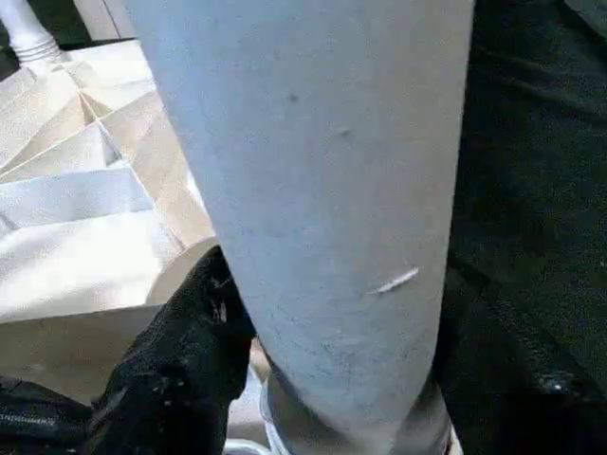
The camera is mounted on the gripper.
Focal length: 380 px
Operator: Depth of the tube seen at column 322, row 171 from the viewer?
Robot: Maybe 5.2 centimetres.
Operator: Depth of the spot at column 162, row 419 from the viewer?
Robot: Maybe 6.3 centimetres.
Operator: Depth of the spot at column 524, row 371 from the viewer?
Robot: Maybe 6.4 centimetres.
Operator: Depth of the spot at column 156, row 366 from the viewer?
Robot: Maybe 6.7 centimetres.
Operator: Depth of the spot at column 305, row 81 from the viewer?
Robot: Maybe 4.5 centimetres.
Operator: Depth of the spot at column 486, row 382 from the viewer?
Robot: Maybe 7.2 centimetres.
